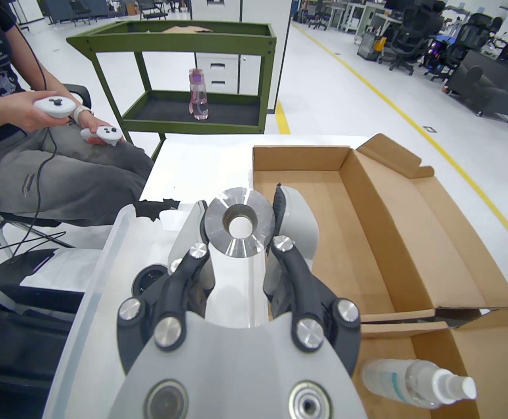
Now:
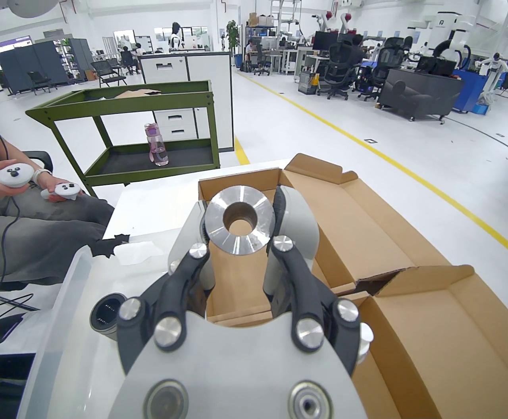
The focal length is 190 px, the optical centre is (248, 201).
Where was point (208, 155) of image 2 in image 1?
[252, 115]
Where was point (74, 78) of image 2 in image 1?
[114, 11]
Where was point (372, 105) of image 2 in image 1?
[438, 88]
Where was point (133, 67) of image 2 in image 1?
[176, 4]
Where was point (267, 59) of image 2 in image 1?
[327, 11]
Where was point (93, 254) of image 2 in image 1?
[137, 215]
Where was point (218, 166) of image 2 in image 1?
[262, 131]
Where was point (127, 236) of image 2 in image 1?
[177, 203]
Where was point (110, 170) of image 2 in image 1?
[147, 117]
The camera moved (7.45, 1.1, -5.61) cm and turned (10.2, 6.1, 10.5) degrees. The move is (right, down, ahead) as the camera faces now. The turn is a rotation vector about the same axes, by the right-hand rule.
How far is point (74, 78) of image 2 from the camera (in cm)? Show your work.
Match in image 1: (114, 11)
Lens distortion: too large to triangulate
Estimated depth ≈ 446.1 cm
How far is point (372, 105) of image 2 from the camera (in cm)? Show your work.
Match in image 1: (438, 88)
Lens distortion: too large to triangulate
Estimated depth ≈ 328.1 cm
